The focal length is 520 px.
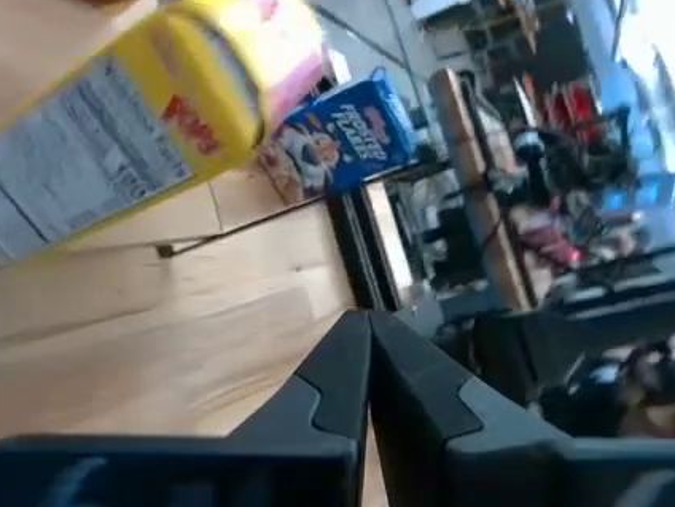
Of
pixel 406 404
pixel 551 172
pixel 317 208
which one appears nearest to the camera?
pixel 406 404

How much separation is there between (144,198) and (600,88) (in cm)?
494.7

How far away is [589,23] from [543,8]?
0.405m

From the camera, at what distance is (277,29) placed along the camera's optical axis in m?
0.145

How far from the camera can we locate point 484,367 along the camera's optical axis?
1.599 feet

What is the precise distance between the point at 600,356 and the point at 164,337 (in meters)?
0.396

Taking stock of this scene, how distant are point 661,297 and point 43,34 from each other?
1.847ft

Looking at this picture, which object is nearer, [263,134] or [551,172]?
[263,134]

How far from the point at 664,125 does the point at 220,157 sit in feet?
16.121

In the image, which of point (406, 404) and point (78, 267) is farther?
point (78, 267)

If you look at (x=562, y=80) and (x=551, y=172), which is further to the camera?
(x=562, y=80)

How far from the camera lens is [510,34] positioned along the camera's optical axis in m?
4.604

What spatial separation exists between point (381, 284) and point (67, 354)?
370 millimetres

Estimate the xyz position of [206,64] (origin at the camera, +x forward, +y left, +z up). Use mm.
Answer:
(118, 30, 44)

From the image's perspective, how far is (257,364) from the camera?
37.1cm

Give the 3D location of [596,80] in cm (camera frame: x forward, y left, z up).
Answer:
(433.8, -217.5, 145.5)

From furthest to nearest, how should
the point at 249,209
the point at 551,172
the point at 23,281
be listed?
the point at 551,172 → the point at 249,209 → the point at 23,281

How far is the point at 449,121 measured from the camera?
4.791 ft

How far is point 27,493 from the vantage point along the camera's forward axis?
0.035 m

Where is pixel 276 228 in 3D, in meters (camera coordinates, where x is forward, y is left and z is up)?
(0.441, 0.053, 0.021)

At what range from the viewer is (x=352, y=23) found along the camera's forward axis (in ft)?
11.409

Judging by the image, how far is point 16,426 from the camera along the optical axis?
0.217 metres

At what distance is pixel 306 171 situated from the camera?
1.441 feet
